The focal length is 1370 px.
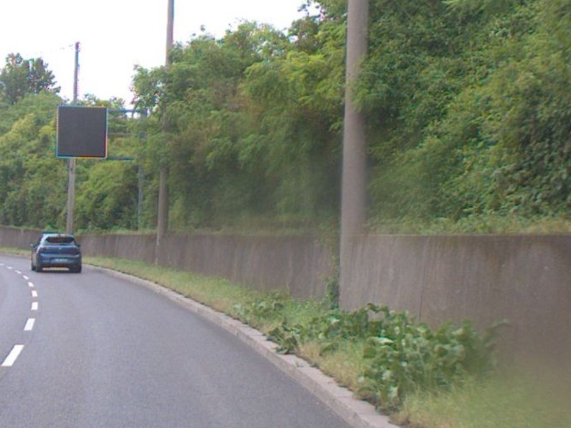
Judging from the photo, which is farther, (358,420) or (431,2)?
(431,2)

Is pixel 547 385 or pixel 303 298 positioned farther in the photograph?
pixel 303 298

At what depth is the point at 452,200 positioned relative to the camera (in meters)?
18.9

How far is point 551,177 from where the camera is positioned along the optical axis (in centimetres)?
1534

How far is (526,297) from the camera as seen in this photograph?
40.1 feet

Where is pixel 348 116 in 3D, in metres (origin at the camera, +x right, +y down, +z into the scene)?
(0.96, -1.43, 21.17)

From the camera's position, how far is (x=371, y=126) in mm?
21138

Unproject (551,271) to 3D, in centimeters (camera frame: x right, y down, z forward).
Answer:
(222, 46, 1160)

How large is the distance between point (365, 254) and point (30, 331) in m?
5.40

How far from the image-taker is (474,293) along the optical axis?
45.8ft

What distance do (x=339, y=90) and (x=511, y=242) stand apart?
10593 mm

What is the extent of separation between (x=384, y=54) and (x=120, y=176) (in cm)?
4791

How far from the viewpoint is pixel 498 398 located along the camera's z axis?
33.7ft

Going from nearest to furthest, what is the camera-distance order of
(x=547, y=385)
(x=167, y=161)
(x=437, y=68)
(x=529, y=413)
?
(x=529, y=413), (x=547, y=385), (x=437, y=68), (x=167, y=161)

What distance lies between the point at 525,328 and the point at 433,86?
8508 millimetres

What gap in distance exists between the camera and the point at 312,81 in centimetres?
2365

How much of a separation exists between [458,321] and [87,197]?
6253 centimetres

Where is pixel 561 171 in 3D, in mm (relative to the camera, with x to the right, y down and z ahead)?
(2917, -432, 14718)

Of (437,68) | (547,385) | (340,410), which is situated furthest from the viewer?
(437,68)

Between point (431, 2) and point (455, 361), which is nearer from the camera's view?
point (455, 361)

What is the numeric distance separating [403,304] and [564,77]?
142 inches

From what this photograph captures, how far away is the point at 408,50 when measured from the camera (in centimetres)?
2105

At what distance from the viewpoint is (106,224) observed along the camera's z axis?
2921 inches
